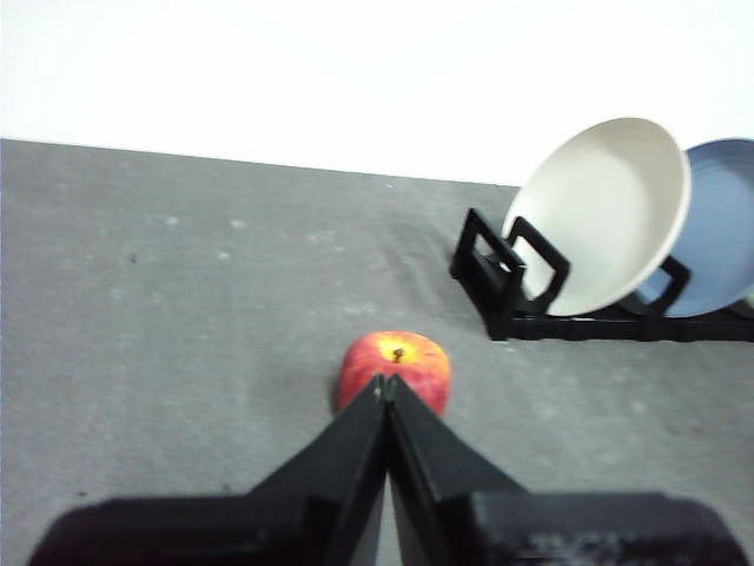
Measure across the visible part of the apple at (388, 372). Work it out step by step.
True size ≈ 7.1 cm
Endpoints: (340, 372), (452, 373)
Size in the image = √((452 - 340)² + (373 - 372)²) = 112 px
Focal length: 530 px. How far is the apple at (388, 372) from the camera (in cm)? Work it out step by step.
Depth = focal length · true size / size in the image = 530 · 7.1 / 112 = 33.6 cm
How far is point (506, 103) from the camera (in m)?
0.797
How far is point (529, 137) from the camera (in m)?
0.842
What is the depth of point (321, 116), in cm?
73.7
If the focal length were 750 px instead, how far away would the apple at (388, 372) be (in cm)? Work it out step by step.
Depth = focal length · true size / size in the image = 750 · 7.1 / 112 = 47.5 cm
